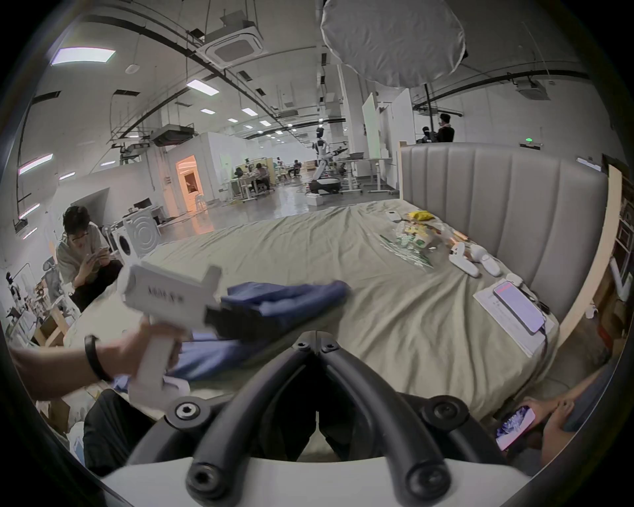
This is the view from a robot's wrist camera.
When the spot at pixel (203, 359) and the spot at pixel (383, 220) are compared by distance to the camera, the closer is the spot at pixel (203, 359).
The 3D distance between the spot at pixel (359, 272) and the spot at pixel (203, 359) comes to 44 cm.
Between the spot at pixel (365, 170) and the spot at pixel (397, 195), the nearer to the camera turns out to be the spot at pixel (397, 195).
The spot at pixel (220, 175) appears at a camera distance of 634 cm.
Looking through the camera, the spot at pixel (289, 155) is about 701 cm away.
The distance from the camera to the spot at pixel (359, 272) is 52 cm.
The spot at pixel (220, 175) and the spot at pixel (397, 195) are 647 cm apart.
